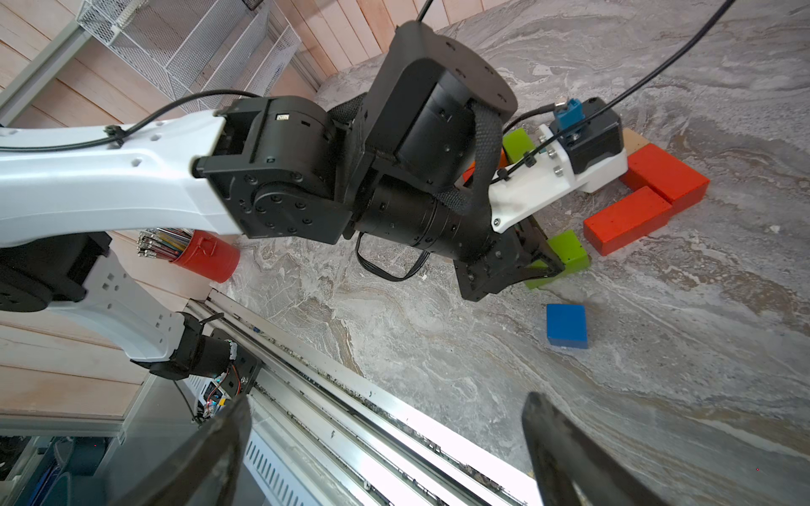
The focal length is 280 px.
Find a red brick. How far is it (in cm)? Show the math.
Pixel: (639, 213)
Edge pixels: (617, 202), (638, 238)
Apparent size = sqrt((638 - 617)**2 + (238 - 202)**2) = 42 px
Real size ~ 3.8 cm
Depth = focal length * real size / apparent size = 280 * 3.8 / 42 = 25.3 cm
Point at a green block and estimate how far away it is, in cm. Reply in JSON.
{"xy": [566, 245], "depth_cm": 28.1}
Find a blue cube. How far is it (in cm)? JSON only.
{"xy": [566, 332], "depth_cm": 25.3}
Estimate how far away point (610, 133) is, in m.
0.170
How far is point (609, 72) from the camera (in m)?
0.372
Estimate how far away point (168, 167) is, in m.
0.159
